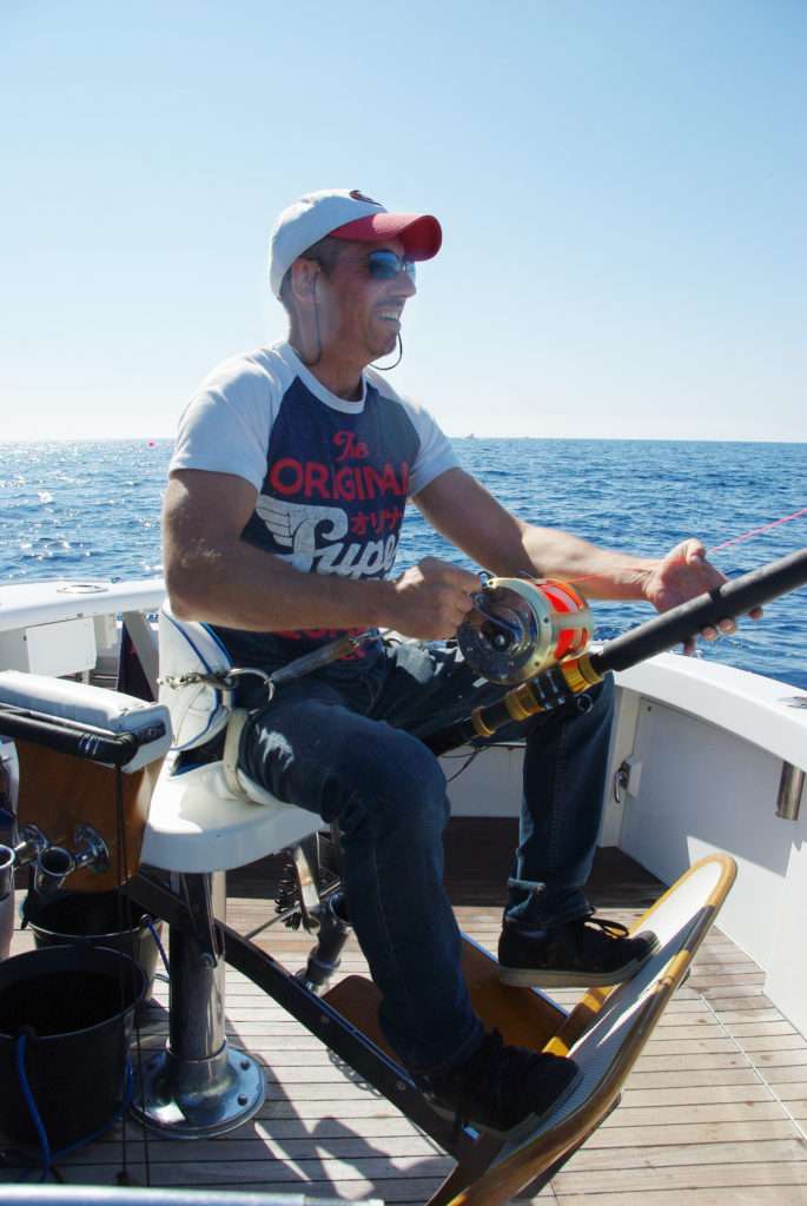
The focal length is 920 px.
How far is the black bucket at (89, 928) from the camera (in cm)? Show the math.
Opposite edges: (32, 916), (155, 972)
Physical size ≈ 33.0 cm
Size in the image = √((155 - 32)² + (972 - 916)²) = 135 px
Depth = focal length × physical size / size in the image = 920 × 33.0 / 135 = 224.9 cm
